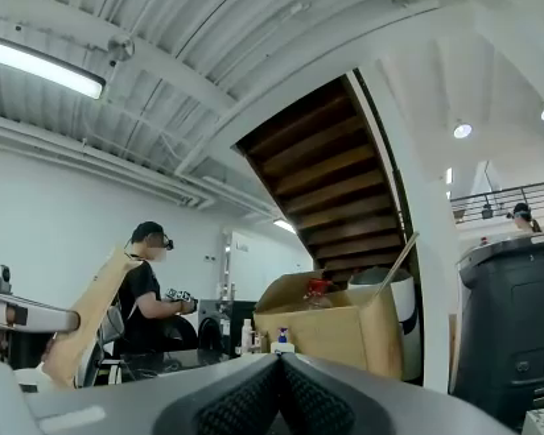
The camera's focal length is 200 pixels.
What is the depth value of the surface at (297, 146) (m)? Return JSON.
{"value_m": 2.00}
Would you say the surface at (207, 186) lies more than 3 meters from where the camera is? Return JSON.
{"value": false}
What's the distance to the surface at (458, 210) from the camera position (m)? Return JSON.
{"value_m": 4.64}
Camera-wise, the surface at (318, 125) or the surface at (310, 197), which is closer? Return JSON.
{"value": "surface at (318, 125)"}
Please report the distance between the lens and the surface at (200, 324). Use m. Return JSON.
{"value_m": 1.54}
